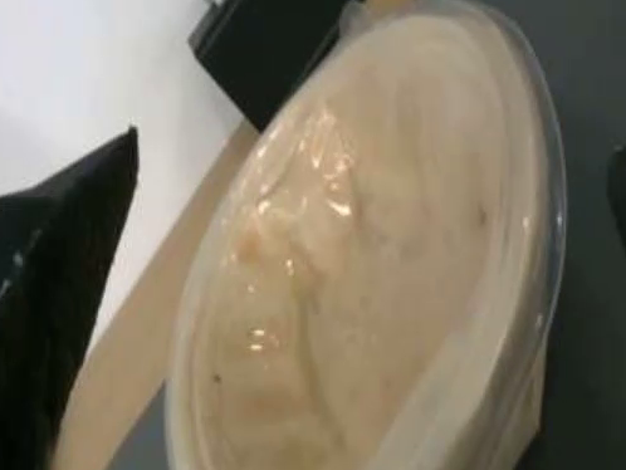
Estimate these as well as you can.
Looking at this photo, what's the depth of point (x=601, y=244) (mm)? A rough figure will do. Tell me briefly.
Approximately 204 millimeters.

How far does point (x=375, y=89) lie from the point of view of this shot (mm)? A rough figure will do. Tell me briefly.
Close to 258 millimeters.

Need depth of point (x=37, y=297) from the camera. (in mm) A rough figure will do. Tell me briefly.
About 88 millimeters.

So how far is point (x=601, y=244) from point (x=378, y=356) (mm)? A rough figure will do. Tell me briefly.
81 millimeters

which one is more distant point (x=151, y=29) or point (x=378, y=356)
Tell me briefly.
My answer is point (x=151, y=29).

